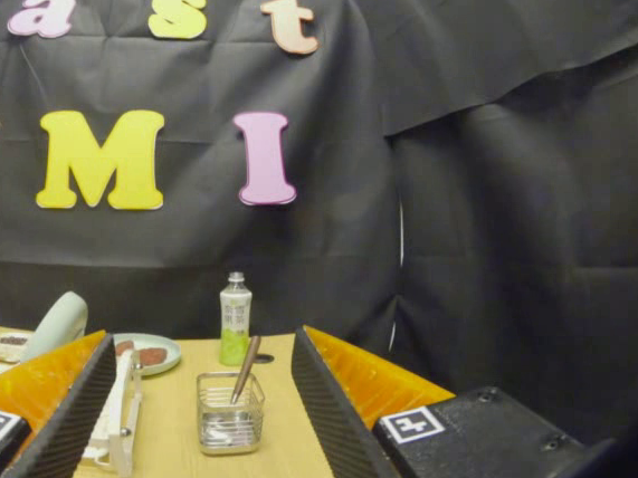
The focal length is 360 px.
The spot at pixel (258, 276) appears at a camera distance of 100.9 cm.
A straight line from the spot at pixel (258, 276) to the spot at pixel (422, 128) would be 68.8 cm long.
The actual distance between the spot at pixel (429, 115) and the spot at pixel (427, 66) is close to 17.1 cm.
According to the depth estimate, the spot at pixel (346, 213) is 110.2 cm from the camera.
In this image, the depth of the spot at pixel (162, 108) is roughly 87.8 cm.
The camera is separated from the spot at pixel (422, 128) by 100.5 cm.
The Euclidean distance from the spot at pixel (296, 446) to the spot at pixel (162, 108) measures 97.2 cm.
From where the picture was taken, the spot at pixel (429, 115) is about 95.8 cm away.
